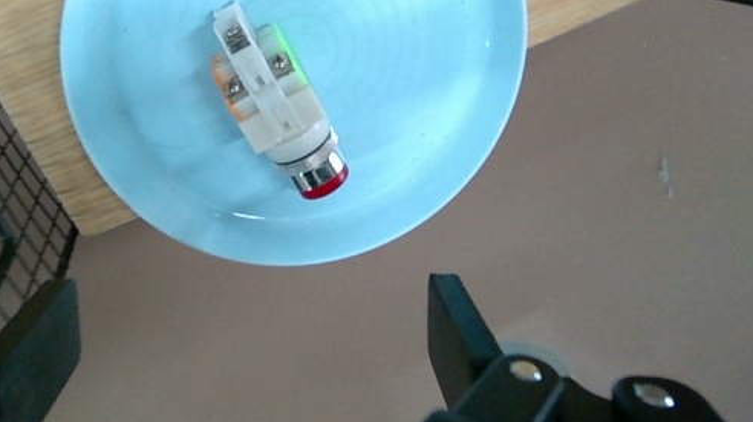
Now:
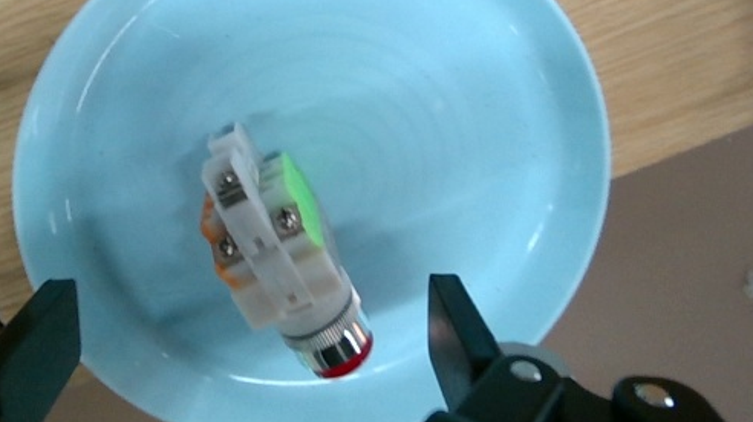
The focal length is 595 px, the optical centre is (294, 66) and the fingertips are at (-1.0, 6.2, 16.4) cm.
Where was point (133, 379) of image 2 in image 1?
[161, 215]
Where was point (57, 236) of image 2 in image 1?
[95, 101]
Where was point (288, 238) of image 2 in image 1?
[282, 77]
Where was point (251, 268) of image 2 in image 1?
[254, 101]
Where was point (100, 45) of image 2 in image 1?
out of view
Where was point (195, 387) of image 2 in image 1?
[207, 222]
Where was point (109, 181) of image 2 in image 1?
[134, 53]
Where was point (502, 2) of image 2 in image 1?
out of view
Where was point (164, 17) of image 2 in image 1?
out of view
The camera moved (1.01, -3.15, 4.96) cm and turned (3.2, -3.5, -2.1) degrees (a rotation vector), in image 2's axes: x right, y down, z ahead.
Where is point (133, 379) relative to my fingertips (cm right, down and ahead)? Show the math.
In image 1: (161, 215)
Lens distortion: small
Without the rotation = (161, 215) rotated by (-3.2, 3.5, 2.1) degrees = (191, 244)
Shift in y = 244 - 379 = -135 px
Pixels from centre = 244 - 66 = 178 px
Depth = (focal length × move down - pixels from centre × move ahead) / shift = (595 × (-3.15) - 178 × 4.96) / (-135) = (-1874.25 - 882.88) / (-135) = -2757.13 / (-135) = 20.4 cm
Right of the camera ≈ -5.5 cm
Down from the camera ≈ 10.9 cm
From the fingertips = (right, down, depth) - fingertips = (-5.5, 10.9, 20.4) - (-1.0, 6.2, 16.4) = (-4.5, 4.7, 4.0) cm
Is that point where the fingertips would close? no
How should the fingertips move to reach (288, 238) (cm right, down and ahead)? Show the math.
In image 1: (282, 77)
Lens distortion: small
Without the rotation = (282, 77) rotated by (-3.2, 3.5, 2.1) degrees = (317, 111)
Shift in y = 111 - 238 = -127 px
Pixels from centre = 111 - 66 = 45 px
Depth = (focal length × move down - pixels from centre × move ahead) / shift = (595 × (-3.15) - 45 × 4.96) / (-127) = (-1874.25 - 223.2) / (-127) = -2097.45 / (-127) = 16.5 cm
Right of the camera = (x - centre x) × depth / focal length = (288 - 294) × 16.5 / 595 = -0.2 cm
Down from the camera = (y - centre y) × depth / focal length = (238 - 66) × 16.5 / 595 = 4.8 cm
From the fingertips = (right, down, depth) - fingertips = (-0.2, 4.8, 16.5) - (-1.0, 6.2, 16.4) = (0.8, -1.4, 0.1) cm
Is that point where the fingertips would close? maybe
